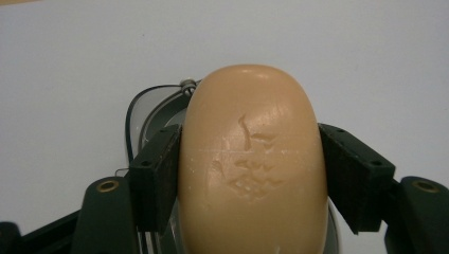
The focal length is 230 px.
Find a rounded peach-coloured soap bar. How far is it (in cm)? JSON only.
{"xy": [253, 191], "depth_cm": 7.5}
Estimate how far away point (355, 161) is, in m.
0.07
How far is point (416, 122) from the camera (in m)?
0.19
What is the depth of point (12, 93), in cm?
19.4
